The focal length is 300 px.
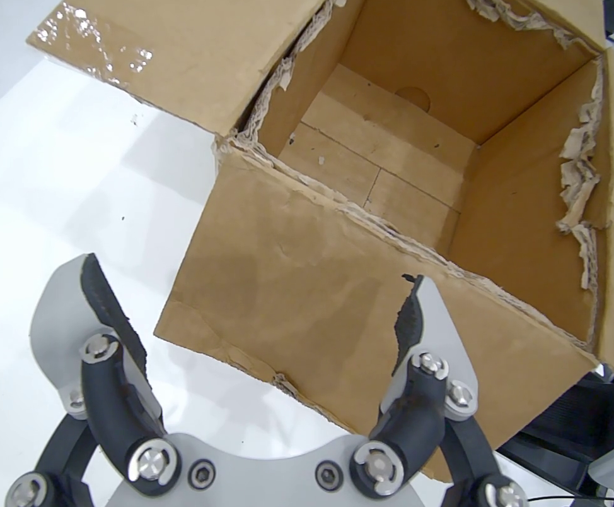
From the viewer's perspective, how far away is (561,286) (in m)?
0.207

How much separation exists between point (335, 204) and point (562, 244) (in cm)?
17.9

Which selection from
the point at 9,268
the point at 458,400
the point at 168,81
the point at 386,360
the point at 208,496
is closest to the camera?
the point at 208,496

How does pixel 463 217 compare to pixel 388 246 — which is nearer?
pixel 388 246

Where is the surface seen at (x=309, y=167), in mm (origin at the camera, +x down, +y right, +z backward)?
(-96, 3, -344)

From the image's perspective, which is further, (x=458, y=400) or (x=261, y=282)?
(x=261, y=282)

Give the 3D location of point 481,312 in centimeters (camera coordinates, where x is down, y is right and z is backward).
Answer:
(2.9, 8.7, -16.1)

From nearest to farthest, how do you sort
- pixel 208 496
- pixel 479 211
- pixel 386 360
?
pixel 208 496 < pixel 386 360 < pixel 479 211

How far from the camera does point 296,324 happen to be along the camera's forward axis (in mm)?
174

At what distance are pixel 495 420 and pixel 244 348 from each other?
155 mm

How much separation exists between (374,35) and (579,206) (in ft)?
0.895

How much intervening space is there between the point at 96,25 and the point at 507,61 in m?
0.370

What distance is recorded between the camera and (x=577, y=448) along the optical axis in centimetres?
63.3

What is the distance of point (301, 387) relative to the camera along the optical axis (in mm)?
194

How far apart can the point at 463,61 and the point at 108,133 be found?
38.6 centimetres

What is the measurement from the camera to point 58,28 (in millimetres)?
130

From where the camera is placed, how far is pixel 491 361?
0.169m

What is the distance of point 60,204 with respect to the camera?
25.6cm

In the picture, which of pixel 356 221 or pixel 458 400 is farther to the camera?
pixel 356 221

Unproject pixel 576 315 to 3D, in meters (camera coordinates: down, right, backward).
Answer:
(0.036, 0.157, -0.186)

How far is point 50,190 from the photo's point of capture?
0.257 m

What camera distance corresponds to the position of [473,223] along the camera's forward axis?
345 mm

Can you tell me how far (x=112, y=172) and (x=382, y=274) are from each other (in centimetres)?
28.0
